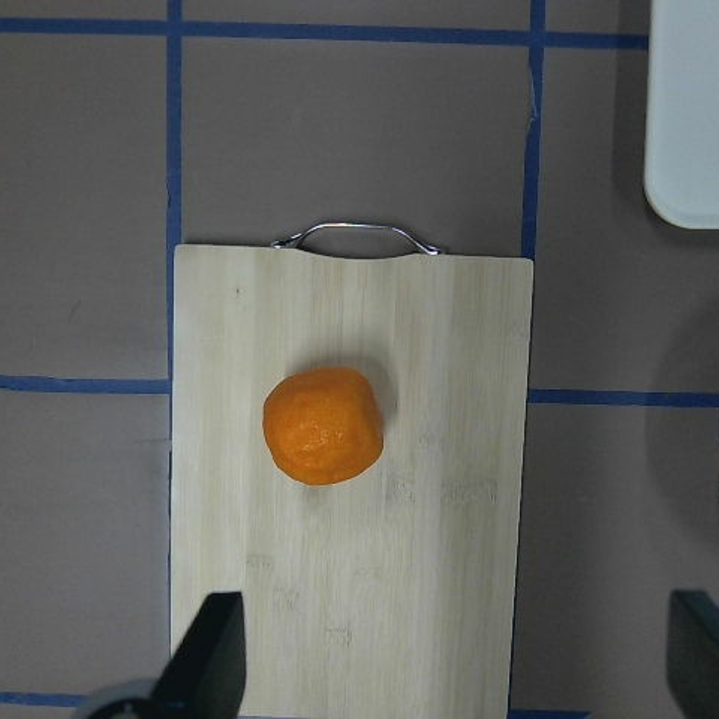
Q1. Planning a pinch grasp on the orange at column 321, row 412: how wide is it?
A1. 2.8 in.

